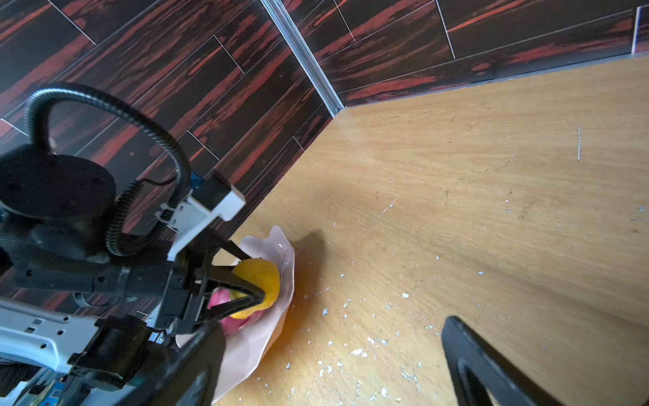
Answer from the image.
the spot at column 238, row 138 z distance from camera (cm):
70.6
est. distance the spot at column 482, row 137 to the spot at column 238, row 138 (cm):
63.3
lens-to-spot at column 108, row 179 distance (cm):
17.7
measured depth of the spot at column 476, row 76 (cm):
44.6
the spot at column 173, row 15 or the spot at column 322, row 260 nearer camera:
spot at column 322, row 260
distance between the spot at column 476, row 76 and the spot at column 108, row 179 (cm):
57.8
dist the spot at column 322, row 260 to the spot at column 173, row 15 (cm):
68.2
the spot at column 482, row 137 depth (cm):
34.8
